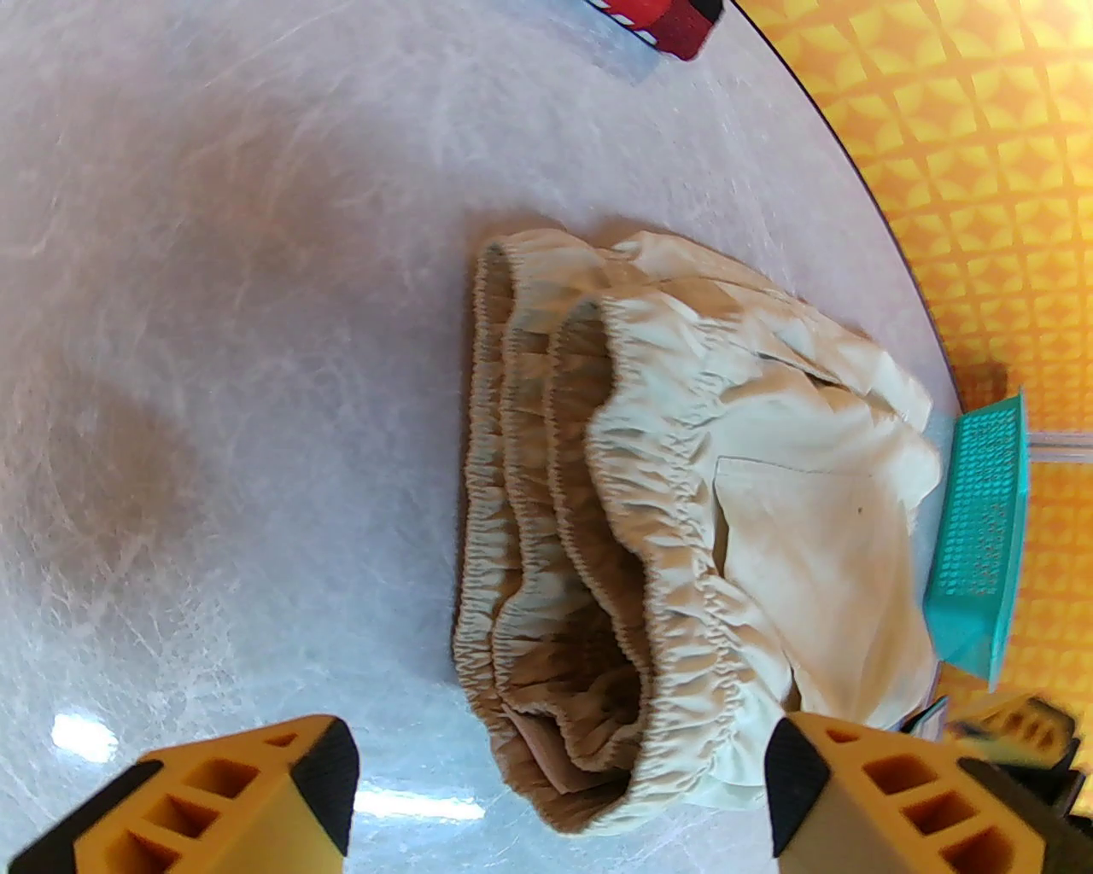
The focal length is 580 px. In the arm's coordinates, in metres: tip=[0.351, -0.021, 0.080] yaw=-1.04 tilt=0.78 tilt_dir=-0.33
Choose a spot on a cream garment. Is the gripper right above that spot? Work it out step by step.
Cream garment: pixel (635, 517)
Where the gripper would land: (362, 620)
Offset right in the picture ≈ 0.047 m
Offset up in the picture ≈ 0.030 m
Picture right, in the arm's axes = (cos(yaw), sin(yaw)) = (cos(-1.04), sin(-1.04)) = (0.506, -0.862)
Picture up, in the arm's axes = (-sin(yaw), cos(yaw)) = (0.862, 0.506)
Move = offset right × picture right + offset up × picture up = 0.047 × (0.506, -0.862) + 0.030 × (0.862, 0.506) = (0.050, -0.025) m
New position = tip + move = (0.351, -0.021) + (0.050, -0.025) = (0.401, -0.046) m
Distance to move = √(0.050² + (-0.025)²) = 0.056 m
Lined up (within 0.02 m)? 0.056 ≥ 0.02, so no
